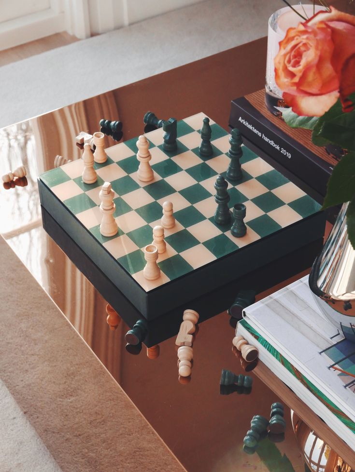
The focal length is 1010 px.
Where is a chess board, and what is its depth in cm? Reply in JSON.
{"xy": [193, 217], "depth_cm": 111.4}
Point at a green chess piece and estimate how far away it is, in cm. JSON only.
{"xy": [235, 156], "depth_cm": 115.6}
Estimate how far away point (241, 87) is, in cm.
139.3
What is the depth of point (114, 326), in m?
1.060
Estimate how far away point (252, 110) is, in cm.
127.9
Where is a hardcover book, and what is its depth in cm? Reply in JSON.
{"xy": [282, 144], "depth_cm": 123.6}
